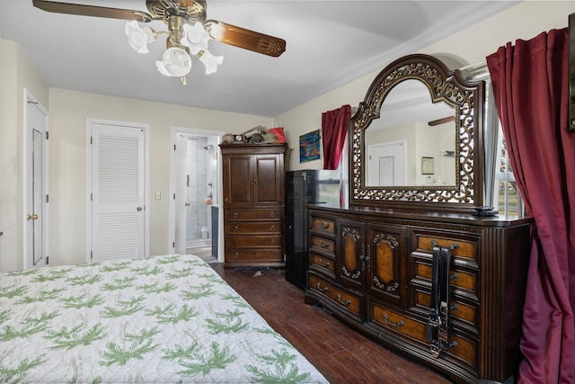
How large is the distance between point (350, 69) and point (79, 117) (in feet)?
11.5

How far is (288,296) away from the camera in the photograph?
3162 millimetres

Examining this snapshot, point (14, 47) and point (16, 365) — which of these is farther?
point (14, 47)

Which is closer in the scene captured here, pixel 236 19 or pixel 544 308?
pixel 544 308

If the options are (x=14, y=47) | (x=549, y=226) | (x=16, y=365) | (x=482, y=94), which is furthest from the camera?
(x=14, y=47)

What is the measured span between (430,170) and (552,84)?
2.85 feet

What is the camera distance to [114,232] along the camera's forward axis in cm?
386

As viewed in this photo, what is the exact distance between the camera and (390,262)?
80.4 inches

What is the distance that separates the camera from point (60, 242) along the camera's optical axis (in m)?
3.57

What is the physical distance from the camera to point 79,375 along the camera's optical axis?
0.82 meters

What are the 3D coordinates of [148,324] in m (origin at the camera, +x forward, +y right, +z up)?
(1.16, -0.58, -0.55)

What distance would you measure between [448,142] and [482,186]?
42cm

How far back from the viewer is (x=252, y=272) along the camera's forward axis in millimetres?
4109

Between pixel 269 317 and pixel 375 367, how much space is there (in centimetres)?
108

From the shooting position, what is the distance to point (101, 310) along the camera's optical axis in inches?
50.9

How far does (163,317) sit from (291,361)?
63 centimetres

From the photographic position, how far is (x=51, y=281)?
1.71m

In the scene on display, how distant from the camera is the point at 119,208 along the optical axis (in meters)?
3.89

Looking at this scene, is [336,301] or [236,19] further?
[336,301]

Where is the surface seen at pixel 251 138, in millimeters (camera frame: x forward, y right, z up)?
(4219, -554, 807)

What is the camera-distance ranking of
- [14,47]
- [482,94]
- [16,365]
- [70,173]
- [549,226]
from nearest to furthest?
[16,365]
[549,226]
[482,94]
[14,47]
[70,173]

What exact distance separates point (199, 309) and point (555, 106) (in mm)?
2239

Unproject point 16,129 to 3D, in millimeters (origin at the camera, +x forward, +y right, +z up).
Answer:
(2402, -2349, 545)
